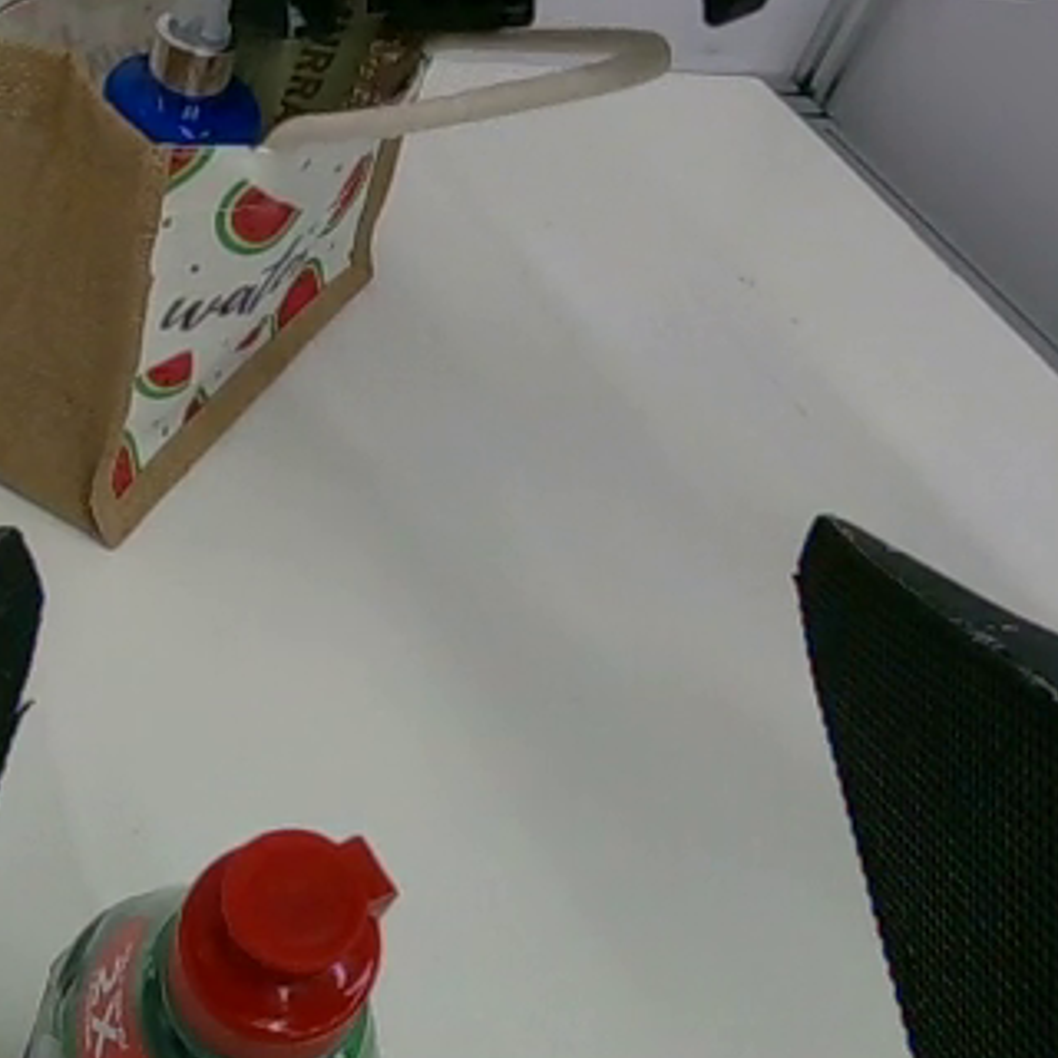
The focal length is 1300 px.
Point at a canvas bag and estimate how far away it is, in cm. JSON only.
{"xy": [64, 295], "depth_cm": 42.6}
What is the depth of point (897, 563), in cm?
12.9
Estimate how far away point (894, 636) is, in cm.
12.4
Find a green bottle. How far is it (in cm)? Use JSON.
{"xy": [203, 1046], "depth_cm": 18.3}
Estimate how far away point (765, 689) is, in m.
0.508
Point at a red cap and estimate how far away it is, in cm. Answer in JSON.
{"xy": [276, 947], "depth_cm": 17.4}
